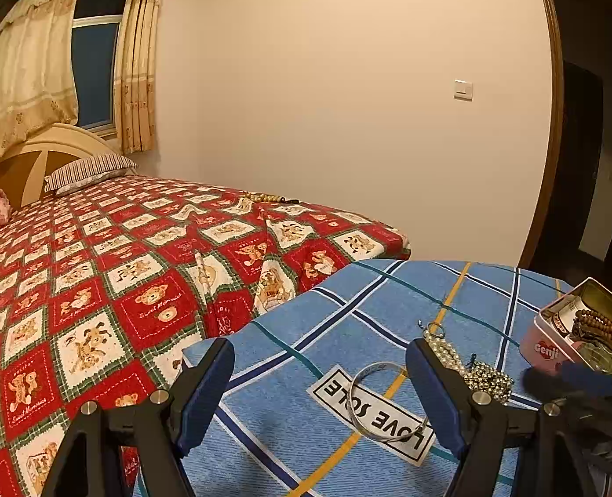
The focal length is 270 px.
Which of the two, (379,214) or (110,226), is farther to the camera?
(379,214)

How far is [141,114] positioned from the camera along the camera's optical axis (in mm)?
1557

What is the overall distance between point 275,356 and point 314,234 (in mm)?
260

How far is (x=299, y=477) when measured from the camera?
11.2 centimetres

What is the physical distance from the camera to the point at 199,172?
2.172 meters

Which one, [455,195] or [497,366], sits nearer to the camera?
[497,366]

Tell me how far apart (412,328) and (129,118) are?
6.988 ft

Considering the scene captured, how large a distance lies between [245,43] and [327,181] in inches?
46.91

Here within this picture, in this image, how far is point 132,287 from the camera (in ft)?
0.926

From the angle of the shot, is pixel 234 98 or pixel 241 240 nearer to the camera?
pixel 241 240

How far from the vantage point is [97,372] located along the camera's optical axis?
0.566 ft

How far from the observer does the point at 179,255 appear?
0.352m

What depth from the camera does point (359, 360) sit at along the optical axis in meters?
0.206

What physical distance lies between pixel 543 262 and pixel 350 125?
189.3cm

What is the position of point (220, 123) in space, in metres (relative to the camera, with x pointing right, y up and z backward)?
(-0.651, 0.961, -1.840)

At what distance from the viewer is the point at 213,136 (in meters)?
1.935

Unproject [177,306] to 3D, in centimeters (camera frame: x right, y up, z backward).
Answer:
(-13.8, -6.0, -26.3)
